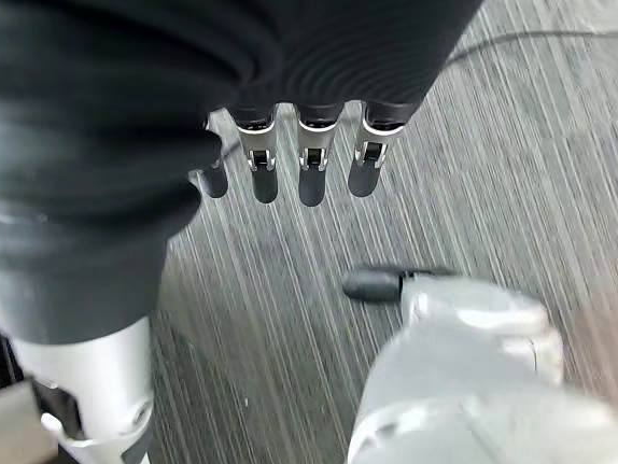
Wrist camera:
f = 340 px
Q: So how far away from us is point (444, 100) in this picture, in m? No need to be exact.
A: 0.62m.
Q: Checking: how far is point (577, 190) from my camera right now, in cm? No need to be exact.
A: I'd estimate 61cm.
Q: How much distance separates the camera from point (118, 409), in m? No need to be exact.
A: 0.08m.
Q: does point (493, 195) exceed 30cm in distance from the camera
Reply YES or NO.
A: YES
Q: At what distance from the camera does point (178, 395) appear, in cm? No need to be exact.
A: Looks like 71cm.
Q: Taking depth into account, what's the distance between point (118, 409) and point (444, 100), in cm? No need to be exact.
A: That's roughly 67cm.
